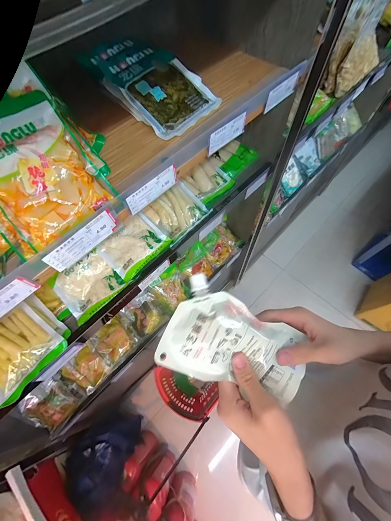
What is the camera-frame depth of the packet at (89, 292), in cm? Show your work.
Edges: (65, 308), (112, 268)
True span across the view ≈ 14.0 cm
Span in the image = √((112 − 65)² + (308 − 268)²) = 62 px
Focal length ≈ 220 px
Distance from the camera = focal length × true span / span in the image = 220 × 14.0 / 62 = 49.7 cm
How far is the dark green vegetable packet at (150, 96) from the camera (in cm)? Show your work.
Edges: (102, 44), (193, 126)
True span across the view ≈ 22.7 cm
Span in the image = √((193 − 102)² + (126 − 44)²) = 122 px
Distance from the camera = focal length × true span / span in the image = 220 × 22.7 / 122 = 40.9 cm
